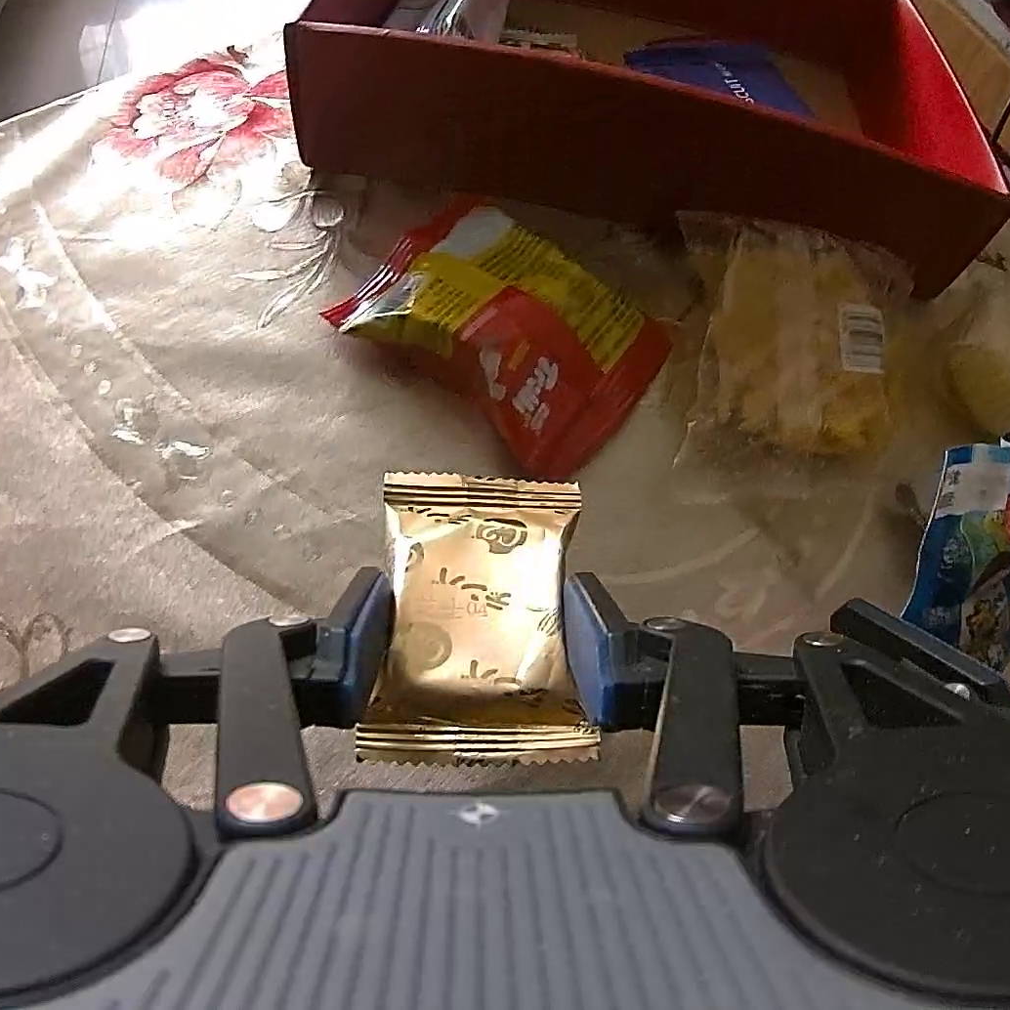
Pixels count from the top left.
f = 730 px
[request] How far off is the blue packet located at [972, 584] from whoever took this picture? Answer in a sentence.
[reply] The estimated depth of the blue packet located at [972, 584] from the camera is 13.9 cm.
[request] Using depth, how far is the red-and-yellow packet located at [500, 315] from the gold snack packet located at [473, 681]? Answer in a sentence.
[reply] In the real scene, the red-and-yellow packet located at [500, 315] and the gold snack packet located at [473, 681] are separated by 11.3 cm, point to point.
[request] Compute the real length of the red-and-yellow packet located at [500, 315]. Answer in a sentence.
[reply] The overall length of the red-and-yellow packet located at [500, 315] works out to 9.3 cm.
[request] Please give distance of the blue packet located at [972, 584] from the red box located at [902, 170]. Answer in a sentence.
[reply] The actual distance between the blue packet located at [972, 584] and the red box located at [902, 170] is close to 15.0 cm.
[request] When you look at this photo, can you tell me which of the two, the gold snack packet located at [473, 681] or the red box located at [902, 170], is positioned farther away from the camera that took it? Answer in a sentence.
[reply] Of the gold snack packet located at [473, 681] and the red box located at [902, 170], the camera is farther from the red box.
